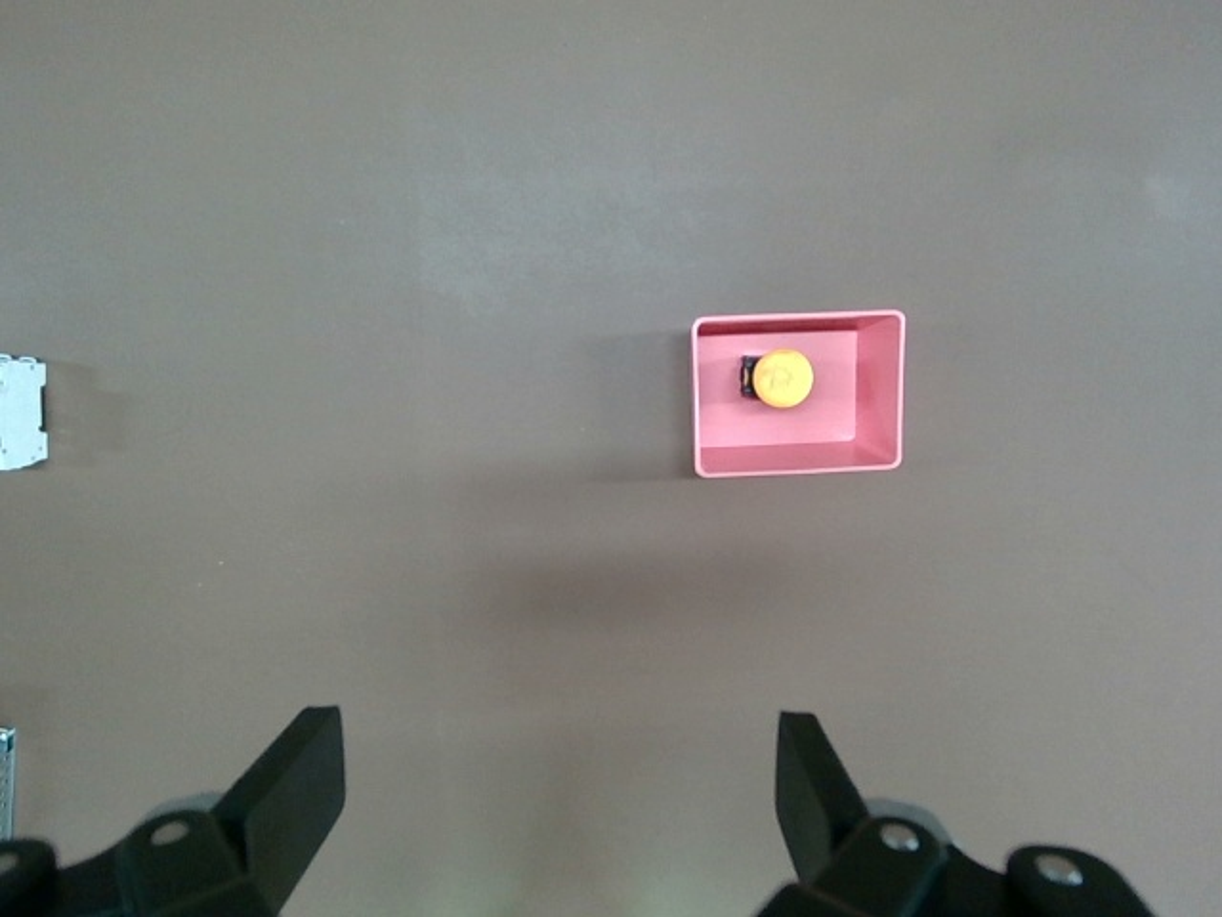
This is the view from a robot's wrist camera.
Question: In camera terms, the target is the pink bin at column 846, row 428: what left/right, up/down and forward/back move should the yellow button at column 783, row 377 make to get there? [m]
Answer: 0.069 metres right, 0.030 metres down, 0.088 metres forward

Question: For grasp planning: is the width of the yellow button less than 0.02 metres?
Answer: no

